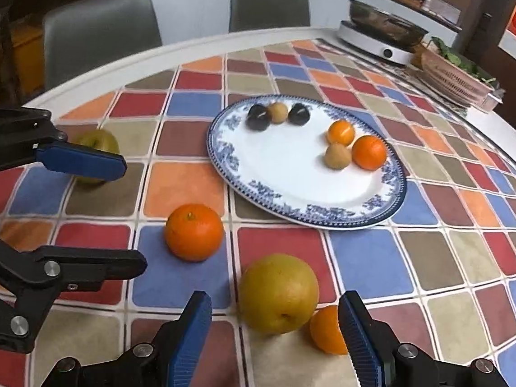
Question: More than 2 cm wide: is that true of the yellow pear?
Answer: Yep

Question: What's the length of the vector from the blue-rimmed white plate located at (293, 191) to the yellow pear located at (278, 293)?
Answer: 12.5 cm

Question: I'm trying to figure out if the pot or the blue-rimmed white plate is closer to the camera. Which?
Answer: The blue-rimmed white plate

